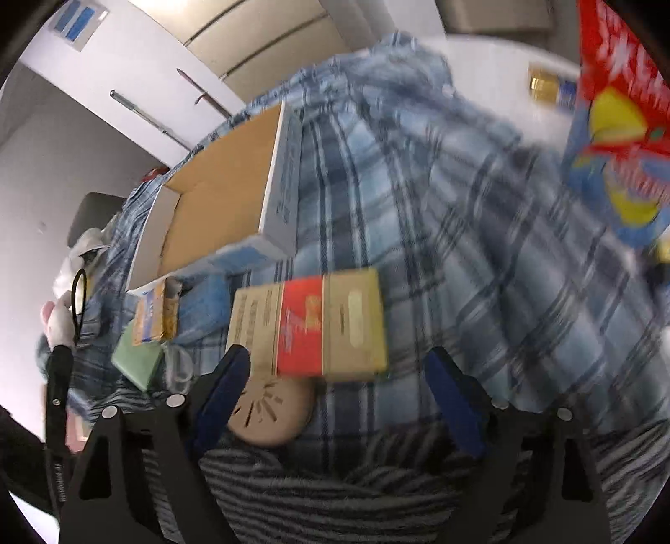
distance camera the spot at <439, 450>
Answer in centimeters. Roughly is fine. Answer: 10
What's the depth to the spot at <137, 394> (centimeters)? Roughly is fine. Answer: 20
From the camera, how far is the box at <218, 196> (centimeters)? Roughly is fine. Answer: 28
The box at <218, 196> from the blue plaid cloth at <440, 209>, distance (centimeters)? Roughly is fine. Answer: 26
Depth reading at the round beige disc at <268, 414> (centimeters)? Roughly is fine. Answer: 14
I want to know how far the blue plaid cloth at <440, 209> is from the camera. Answer in centimeters. Roughly is fine. Answer: 13
Tell me which of the spot at <432, 250> and the spot at <400, 435> sits nearer to the lens. Answer: spot at <400, 435>
